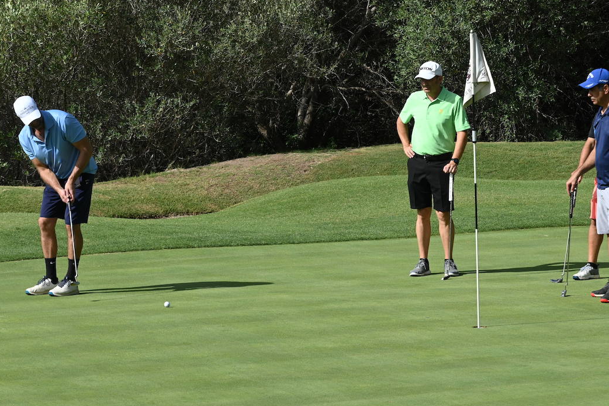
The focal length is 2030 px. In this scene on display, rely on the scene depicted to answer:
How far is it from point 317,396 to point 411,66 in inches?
2245

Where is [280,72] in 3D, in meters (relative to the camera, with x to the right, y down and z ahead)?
(-0.83, -4.56, 71.05)

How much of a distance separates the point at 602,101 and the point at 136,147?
1800 inches

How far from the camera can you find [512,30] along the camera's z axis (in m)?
68.2

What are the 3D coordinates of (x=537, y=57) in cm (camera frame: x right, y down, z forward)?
(794, -497, 6899)

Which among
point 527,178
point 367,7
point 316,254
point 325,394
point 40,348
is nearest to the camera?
point 325,394

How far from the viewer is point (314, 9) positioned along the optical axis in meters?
68.5

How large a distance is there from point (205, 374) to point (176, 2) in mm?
53262

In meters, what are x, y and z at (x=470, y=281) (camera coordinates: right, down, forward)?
(1.66, 0.78, 20.19)

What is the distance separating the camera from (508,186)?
47.5 metres

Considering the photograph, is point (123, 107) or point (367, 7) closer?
point (123, 107)

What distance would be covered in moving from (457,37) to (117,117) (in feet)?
39.1

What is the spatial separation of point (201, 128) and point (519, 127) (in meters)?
12.6

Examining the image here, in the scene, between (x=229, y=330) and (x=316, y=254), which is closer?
(x=229, y=330)

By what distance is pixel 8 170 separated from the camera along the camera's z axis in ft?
202

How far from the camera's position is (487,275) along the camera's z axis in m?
20.9

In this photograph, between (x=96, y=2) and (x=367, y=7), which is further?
(x=367, y=7)

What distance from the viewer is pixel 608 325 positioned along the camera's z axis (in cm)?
1506

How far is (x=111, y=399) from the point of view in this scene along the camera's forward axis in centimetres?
1101

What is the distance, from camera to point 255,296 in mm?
18342

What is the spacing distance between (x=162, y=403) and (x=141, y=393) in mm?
502

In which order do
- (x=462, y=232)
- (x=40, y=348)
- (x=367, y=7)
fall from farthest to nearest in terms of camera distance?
(x=367, y=7)
(x=462, y=232)
(x=40, y=348)

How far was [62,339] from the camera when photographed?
1459 centimetres
